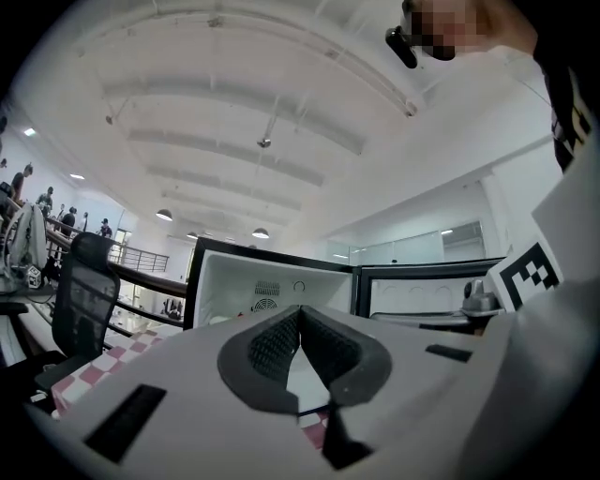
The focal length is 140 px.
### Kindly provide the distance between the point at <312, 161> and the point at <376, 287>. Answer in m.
3.244 meters

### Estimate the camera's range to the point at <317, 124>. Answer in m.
2.109 meters

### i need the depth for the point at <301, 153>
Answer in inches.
109.9 inches

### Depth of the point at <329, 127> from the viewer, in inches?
84.0 inches

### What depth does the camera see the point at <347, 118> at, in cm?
193.5 centimeters

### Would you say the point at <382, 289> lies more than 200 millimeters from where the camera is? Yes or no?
yes

